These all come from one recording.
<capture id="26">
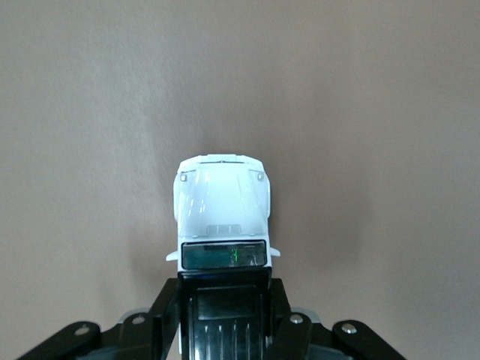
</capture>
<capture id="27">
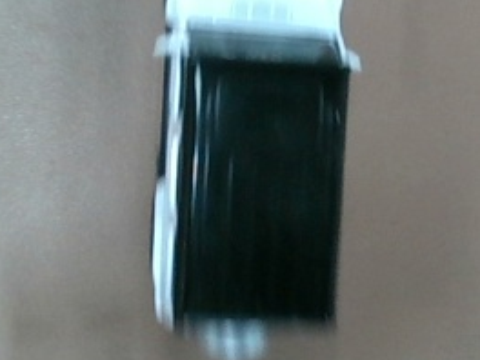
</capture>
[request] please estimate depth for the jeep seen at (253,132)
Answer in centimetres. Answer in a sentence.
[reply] Measured from the camera, the jeep seen at (253,132) is 14.2 centimeters away.
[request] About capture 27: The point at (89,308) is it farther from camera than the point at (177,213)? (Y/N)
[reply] Y
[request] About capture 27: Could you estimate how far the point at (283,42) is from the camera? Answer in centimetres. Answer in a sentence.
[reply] The depth of the point at (283,42) is 14.4 centimeters.
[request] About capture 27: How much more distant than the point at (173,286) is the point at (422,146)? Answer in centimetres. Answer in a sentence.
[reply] The difference in camera distance, the point at (422,146) minus the point at (173,286), is 8.1 centimeters.
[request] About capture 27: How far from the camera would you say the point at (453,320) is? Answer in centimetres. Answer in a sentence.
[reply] The point at (453,320) has a depth from the camera of 23.2 centimeters.
